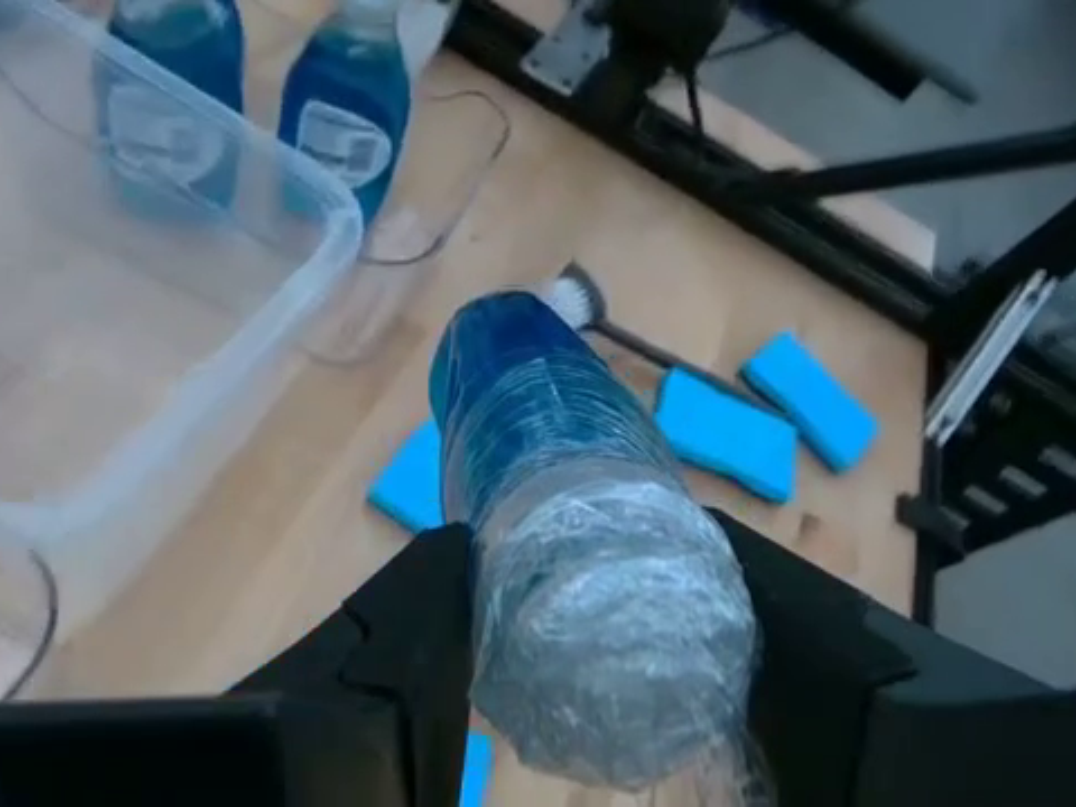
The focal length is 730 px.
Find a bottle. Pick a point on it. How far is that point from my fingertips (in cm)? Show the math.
Where the fingertips would meet: pixel (573, 539), depth ~ 11.0 cm
Bottle: pixel (348, 81), depth ~ 38.8 cm
Ahead = object depth - fingertip depth = 38.8 - 11.0 = 27.8 cm
Right of the fingertips ~ -9.5 cm
Down from the fingertips ~ -19.7 cm
Distance = sqrt(ahead**2 + right**2 + down**2) = sqrt(27.8**2 + (-9.5)**2 + (-19.7)**2) = 35.4 cm
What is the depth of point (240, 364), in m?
0.24
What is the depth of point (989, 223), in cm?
246.3
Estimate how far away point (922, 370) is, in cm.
62.5
